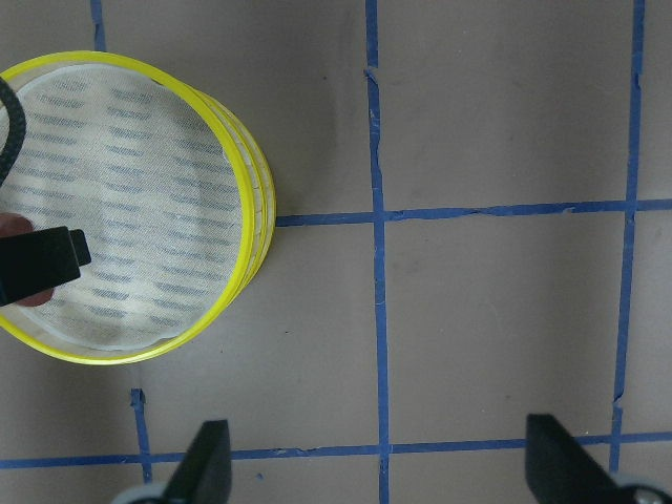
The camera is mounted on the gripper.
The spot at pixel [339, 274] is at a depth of 18.4 inches.
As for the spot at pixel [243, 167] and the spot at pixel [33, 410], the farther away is the spot at pixel [33, 410].
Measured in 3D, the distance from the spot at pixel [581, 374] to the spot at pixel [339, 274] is 10.2 inches.
